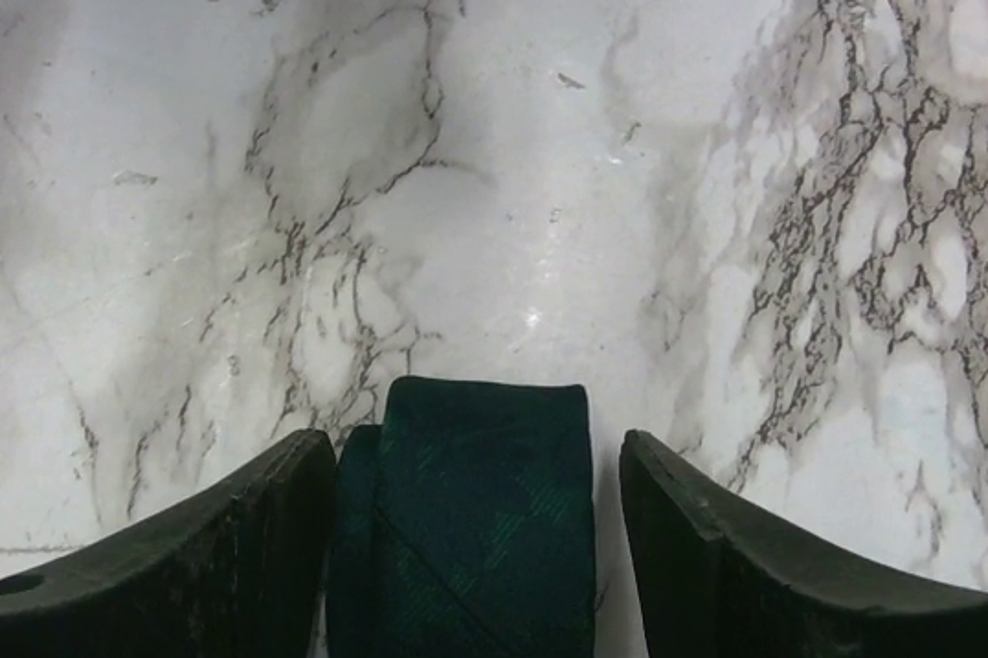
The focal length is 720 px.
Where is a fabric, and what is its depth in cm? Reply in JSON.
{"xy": [461, 561], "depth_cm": 10.9}
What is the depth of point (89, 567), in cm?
8.0
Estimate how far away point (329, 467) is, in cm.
14.4
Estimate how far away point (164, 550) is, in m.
0.085
